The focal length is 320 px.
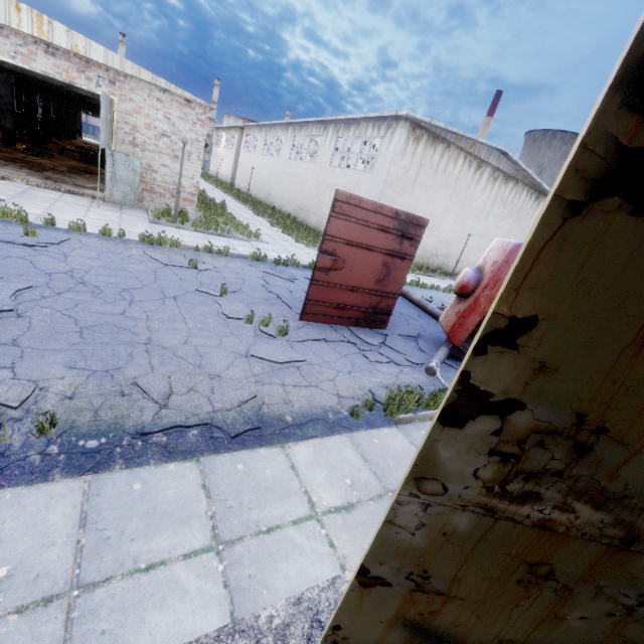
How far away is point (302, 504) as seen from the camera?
3.38m

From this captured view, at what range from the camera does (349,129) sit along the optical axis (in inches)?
868

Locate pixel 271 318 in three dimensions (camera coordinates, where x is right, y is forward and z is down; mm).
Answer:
(-1087, 6887, -75)

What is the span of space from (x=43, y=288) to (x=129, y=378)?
3.21 m

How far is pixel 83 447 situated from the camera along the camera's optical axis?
3264mm

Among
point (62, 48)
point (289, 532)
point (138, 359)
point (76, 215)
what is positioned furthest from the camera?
point (62, 48)

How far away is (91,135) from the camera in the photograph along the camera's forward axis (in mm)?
61500

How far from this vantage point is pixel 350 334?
26.6ft

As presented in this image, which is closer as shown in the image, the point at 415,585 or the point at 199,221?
the point at 415,585

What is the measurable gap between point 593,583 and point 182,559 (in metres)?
2.74

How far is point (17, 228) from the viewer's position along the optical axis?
816 centimetres

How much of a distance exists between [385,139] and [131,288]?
17418 mm

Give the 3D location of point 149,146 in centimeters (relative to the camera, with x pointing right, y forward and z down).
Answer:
(-753, 1405, -766)

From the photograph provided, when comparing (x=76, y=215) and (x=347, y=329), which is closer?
(x=347, y=329)

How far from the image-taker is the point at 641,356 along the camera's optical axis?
3.55ft

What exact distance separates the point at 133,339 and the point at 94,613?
3.79 meters

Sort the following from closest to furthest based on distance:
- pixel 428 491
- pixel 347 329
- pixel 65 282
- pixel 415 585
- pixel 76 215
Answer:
pixel 428 491
pixel 415 585
pixel 65 282
pixel 347 329
pixel 76 215

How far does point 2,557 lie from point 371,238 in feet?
23.8

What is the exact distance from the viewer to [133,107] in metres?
13.2

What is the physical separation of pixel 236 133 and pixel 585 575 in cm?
5354

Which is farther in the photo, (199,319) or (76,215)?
(76,215)

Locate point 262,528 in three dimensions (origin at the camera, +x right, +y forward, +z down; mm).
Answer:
(-564, 3033, 1948)

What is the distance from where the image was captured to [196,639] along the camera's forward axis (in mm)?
2211
